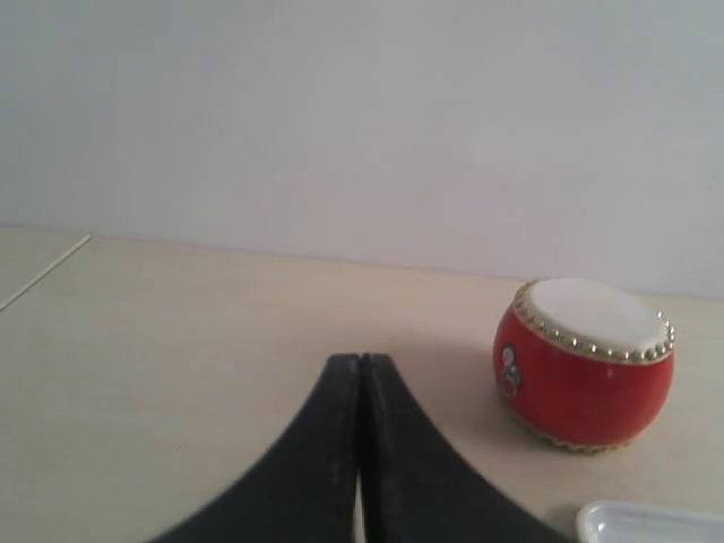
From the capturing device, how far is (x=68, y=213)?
0.742m

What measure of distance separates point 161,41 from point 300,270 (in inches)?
12.31

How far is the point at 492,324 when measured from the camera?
63.3cm

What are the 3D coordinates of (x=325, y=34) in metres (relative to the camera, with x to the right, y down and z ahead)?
(-0.039, -0.236, 0.623)

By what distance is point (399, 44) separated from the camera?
622 millimetres

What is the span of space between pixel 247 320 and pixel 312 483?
54.0cm

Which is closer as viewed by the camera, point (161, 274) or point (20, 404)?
point (20, 404)

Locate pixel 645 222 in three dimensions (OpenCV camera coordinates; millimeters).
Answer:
(355, -30, 699)

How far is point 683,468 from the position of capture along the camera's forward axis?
0.451 m

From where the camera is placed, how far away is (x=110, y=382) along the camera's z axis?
490mm

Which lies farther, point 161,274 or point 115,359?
point 161,274

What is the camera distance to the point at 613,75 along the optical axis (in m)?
0.624

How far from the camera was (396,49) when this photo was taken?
24.60 inches

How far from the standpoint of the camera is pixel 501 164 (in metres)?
0.677

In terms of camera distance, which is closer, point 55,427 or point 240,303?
point 55,427

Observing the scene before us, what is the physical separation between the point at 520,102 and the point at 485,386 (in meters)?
0.326

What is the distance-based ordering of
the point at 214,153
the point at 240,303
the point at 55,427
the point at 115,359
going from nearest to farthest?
the point at 55,427 < the point at 115,359 < the point at 240,303 < the point at 214,153

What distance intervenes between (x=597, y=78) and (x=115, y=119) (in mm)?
565

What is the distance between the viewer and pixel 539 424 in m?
0.455

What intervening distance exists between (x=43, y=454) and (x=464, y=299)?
1.498 ft

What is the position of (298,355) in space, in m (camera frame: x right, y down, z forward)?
(-0.061, 0.108, 0.546)

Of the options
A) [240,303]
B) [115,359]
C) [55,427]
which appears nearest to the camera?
[55,427]

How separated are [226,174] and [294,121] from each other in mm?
113
